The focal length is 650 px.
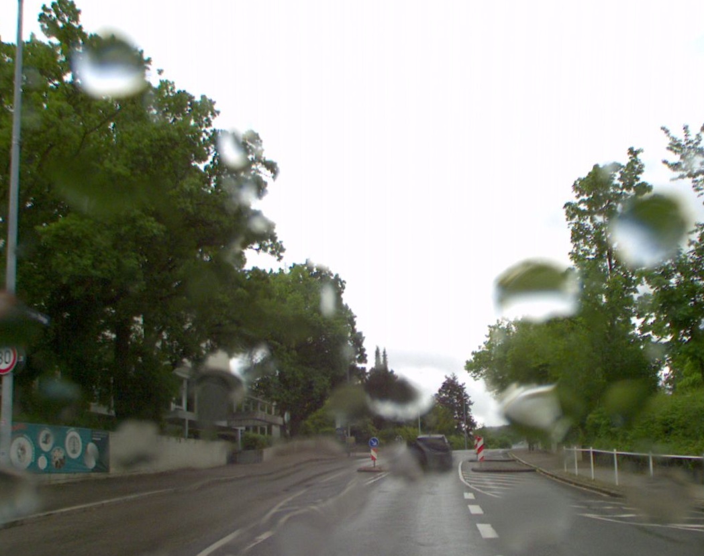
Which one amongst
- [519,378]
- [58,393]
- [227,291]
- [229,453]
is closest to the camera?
[227,291]

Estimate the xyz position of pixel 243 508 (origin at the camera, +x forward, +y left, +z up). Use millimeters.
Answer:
(13355, 2365, -4851)

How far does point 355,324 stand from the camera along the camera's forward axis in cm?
5141

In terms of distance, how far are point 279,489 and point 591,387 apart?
51.4 ft

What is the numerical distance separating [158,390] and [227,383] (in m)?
23.9

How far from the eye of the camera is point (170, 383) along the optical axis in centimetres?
2616

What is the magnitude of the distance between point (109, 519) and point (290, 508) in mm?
3638

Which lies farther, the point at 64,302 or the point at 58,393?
the point at 58,393

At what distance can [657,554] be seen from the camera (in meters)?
7.61

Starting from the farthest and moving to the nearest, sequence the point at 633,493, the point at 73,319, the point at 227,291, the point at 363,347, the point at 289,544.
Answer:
the point at 363,347 > the point at 73,319 > the point at 227,291 > the point at 633,493 > the point at 289,544

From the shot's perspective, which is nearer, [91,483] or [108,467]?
[91,483]

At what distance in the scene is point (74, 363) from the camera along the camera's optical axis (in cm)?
2324

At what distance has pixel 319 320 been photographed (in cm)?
4235

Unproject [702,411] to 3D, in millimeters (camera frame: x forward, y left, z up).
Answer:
(16999, -9362, -3503)

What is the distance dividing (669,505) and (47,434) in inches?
663

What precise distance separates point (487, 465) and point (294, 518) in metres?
22.5

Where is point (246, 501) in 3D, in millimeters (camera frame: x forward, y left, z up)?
(14794, 2532, -5207)

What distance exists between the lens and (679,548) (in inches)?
318

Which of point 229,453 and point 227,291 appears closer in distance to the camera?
point 227,291

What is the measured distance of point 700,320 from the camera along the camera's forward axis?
20.7 metres

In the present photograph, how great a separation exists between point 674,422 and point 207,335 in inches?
752

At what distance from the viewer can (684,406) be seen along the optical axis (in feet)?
60.9

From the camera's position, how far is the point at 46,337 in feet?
59.6
